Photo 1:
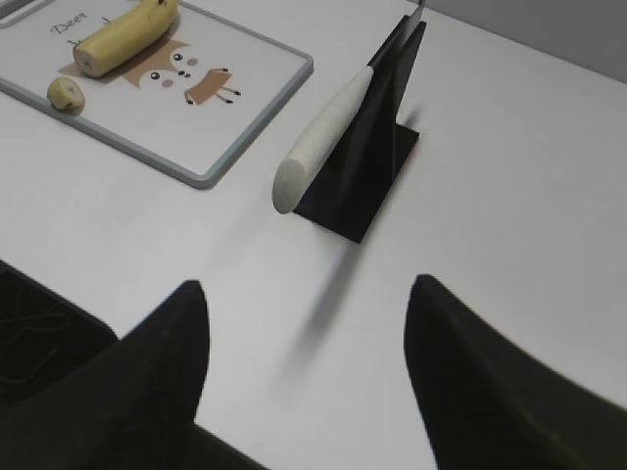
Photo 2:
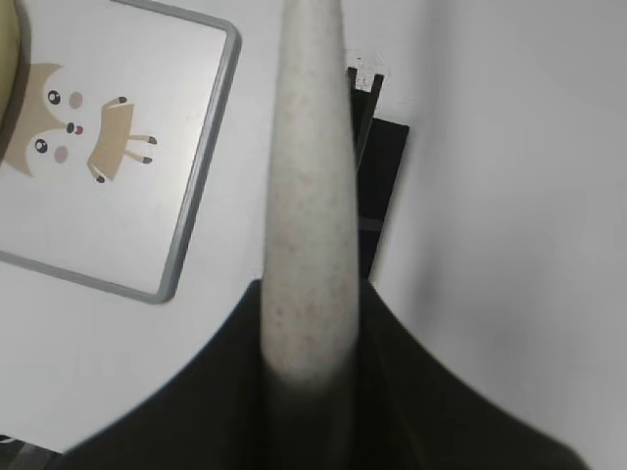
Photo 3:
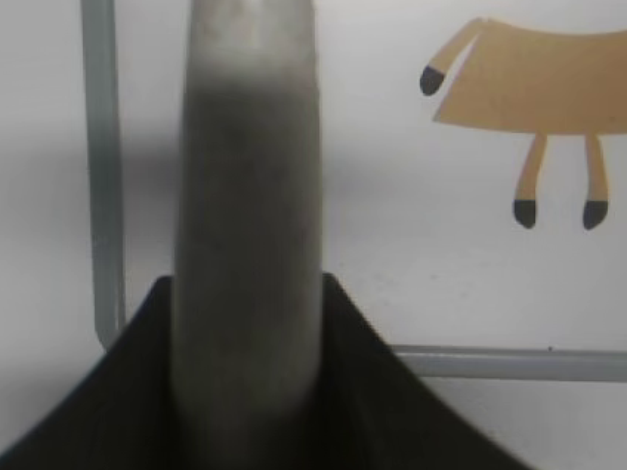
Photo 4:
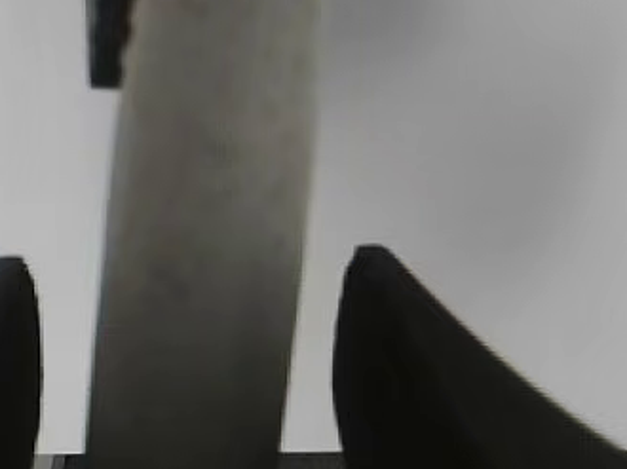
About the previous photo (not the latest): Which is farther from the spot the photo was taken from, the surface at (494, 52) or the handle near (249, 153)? The surface at (494, 52).
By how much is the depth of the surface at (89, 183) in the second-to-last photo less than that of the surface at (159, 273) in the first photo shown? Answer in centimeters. 19.9 centimeters.
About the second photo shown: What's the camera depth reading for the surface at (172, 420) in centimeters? 6.5 centimeters.
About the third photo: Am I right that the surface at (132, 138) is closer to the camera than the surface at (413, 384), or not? No.
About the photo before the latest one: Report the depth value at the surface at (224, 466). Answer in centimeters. 9.1 centimeters.
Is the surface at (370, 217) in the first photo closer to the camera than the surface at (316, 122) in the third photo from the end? No.
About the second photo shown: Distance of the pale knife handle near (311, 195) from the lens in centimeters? 8.9 centimeters.
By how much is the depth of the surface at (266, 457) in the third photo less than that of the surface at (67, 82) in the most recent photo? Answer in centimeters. 12.7 centimeters.
